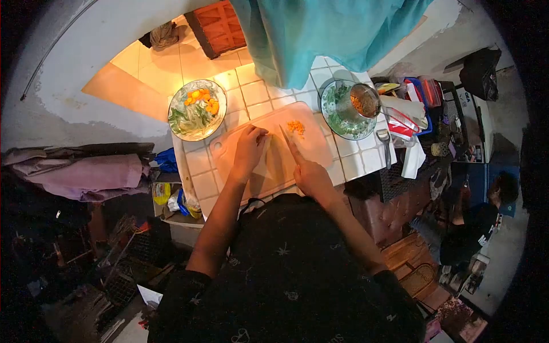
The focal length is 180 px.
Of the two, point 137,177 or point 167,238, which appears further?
point 167,238

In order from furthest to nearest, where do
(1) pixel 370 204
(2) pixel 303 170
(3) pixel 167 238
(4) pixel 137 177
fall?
(3) pixel 167 238, (1) pixel 370 204, (4) pixel 137 177, (2) pixel 303 170

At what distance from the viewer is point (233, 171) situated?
464mm

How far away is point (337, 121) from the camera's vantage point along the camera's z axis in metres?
0.543

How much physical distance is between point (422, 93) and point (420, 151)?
1.105 ft

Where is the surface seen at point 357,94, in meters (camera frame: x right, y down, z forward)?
(0.329, -0.264, 0.527)

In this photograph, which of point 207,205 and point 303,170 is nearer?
point 303,170

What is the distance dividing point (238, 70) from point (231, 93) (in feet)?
0.301

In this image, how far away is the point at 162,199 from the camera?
86.3 cm

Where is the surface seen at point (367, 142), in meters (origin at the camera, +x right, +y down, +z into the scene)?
(0.356, -0.091, 0.540)

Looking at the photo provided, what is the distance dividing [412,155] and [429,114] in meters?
0.308

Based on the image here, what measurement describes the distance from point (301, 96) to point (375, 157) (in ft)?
1.126

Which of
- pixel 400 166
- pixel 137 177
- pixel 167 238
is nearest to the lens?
pixel 137 177

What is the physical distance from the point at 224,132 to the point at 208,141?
59mm

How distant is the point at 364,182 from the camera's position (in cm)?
105.0

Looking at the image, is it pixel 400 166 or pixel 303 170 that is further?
pixel 400 166

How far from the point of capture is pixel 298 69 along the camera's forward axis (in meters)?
0.471

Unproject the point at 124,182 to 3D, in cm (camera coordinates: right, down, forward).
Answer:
(-51.7, 5.1, 48.4)

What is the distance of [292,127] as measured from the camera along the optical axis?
0.537 metres

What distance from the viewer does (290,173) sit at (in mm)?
544

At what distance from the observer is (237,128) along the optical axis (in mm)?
548

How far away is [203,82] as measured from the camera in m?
0.519

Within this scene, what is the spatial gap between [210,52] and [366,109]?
1514 mm
